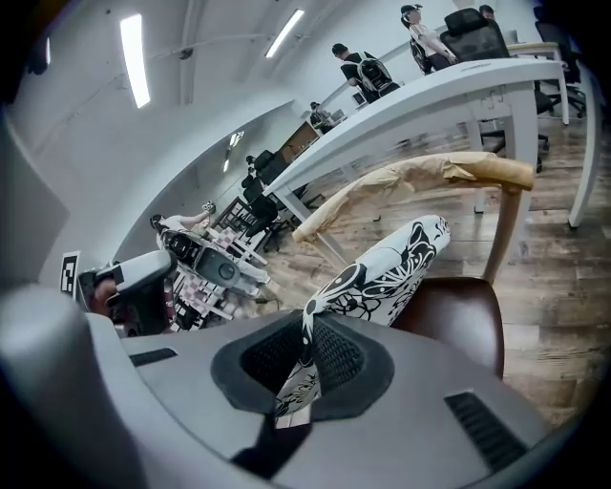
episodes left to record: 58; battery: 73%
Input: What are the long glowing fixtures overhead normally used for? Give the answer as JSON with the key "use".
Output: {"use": "lighting the room"}
Input: Please identify which of point (347, 248) and the backrest at (420, 176) is nearest the camera. Reply in plain English.
Output: Looking at point (347, 248) and the backrest at (420, 176), what sits nearer the lens is the backrest at (420, 176).
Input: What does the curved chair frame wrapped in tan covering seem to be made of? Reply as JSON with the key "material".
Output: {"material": "wood"}
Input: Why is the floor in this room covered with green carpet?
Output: It isn't; it's wood-look planks.
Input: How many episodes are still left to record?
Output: There are 58 episodes left to record.
